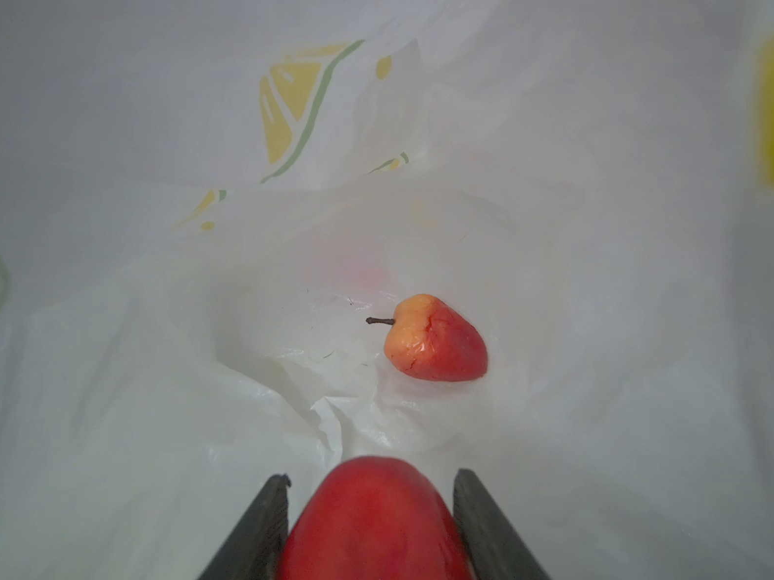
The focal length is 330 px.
The small pink-orange fake fruit seen at (434,339) measures 0.06 m across.
Depth-wise, of the red fake fruit seen at (370,530) and the small pink-orange fake fruit seen at (434,339), the nearer is the red fake fruit.
The small pink-orange fake fruit seen at (434,339) lies at a distance from the red fake fruit seen at (370,530) of about 0.16 m.
